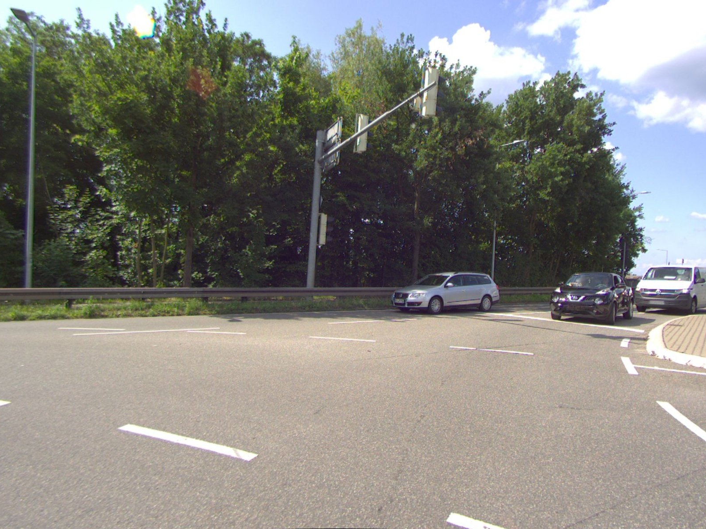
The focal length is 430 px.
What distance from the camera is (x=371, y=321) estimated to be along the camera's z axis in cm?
1178

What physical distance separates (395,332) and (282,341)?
2736 millimetres

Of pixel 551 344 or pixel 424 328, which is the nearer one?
pixel 551 344

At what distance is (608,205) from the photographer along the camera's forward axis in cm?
2810

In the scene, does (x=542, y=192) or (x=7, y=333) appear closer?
(x=7, y=333)

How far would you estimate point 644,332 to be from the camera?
34.6ft

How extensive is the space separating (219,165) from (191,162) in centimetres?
148

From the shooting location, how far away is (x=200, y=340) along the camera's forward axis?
8052mm

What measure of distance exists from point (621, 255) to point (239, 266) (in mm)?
36196

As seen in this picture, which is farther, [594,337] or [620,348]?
[594,337]

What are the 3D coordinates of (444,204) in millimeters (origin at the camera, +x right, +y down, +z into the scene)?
(5261, -3316, 25238)

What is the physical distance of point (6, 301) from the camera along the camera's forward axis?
1388 centimetres

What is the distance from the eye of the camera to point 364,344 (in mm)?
8062

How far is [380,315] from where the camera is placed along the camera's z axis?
13.4m

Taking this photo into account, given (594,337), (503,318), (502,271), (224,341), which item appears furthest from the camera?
(502,271)

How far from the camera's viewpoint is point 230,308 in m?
14.1

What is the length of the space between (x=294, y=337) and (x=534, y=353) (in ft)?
14.5

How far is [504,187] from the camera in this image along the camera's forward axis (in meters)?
21.8

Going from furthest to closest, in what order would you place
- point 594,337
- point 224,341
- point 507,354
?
point 594,337, point 224,341, point 507,354

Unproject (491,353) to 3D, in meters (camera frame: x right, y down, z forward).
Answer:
(2.36, 1.46, 7.52)

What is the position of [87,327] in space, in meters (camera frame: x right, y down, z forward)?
(-6.04, 1.38, 9.67)

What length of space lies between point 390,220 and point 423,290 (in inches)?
297

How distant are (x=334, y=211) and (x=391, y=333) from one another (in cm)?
1487
